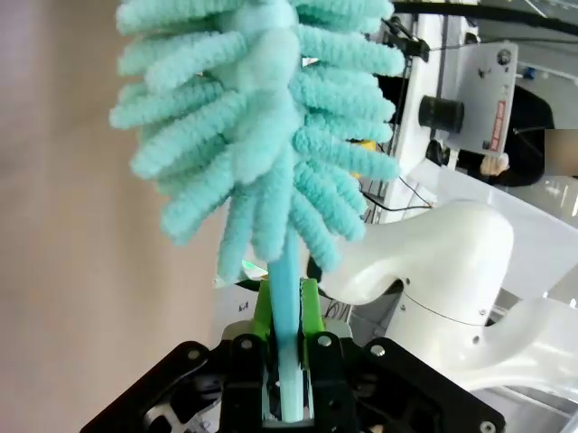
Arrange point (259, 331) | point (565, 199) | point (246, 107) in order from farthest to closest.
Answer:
point (565, 199) → point (259, 331) → point (246, 107)

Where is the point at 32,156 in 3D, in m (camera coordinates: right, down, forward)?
(-0.174, -0.044, 0.170)

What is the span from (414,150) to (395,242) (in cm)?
49.8

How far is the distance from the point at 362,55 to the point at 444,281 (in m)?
0.304

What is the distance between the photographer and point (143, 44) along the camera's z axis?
0.245 feet

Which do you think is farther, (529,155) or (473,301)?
(529,155)

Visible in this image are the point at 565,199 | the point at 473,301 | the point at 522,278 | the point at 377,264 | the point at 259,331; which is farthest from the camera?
the point at 565,199

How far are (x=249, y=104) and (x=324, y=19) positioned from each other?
34 mm

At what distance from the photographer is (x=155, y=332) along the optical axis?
30.1 centimetres

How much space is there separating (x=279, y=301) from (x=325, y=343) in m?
0.022

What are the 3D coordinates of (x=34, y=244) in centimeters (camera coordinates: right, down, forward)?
(-18.5, 1.7, 18.7)

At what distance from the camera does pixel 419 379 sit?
8.7 cm

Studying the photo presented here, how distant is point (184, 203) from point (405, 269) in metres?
0.320

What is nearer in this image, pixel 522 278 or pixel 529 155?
pixel 522 278

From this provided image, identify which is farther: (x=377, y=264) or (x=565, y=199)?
(x=565, y=199)

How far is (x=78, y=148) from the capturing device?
0.642ft

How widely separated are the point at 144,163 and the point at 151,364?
30.2 cm

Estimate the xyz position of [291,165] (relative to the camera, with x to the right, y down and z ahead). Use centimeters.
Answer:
(0.1, -1.5, 8.8)

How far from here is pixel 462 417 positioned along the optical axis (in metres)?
0.071

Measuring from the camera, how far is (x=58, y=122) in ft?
0.583

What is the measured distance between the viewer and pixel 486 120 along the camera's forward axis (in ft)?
2.609

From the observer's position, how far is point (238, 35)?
0.074 metres

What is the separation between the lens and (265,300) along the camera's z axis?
0.432ft
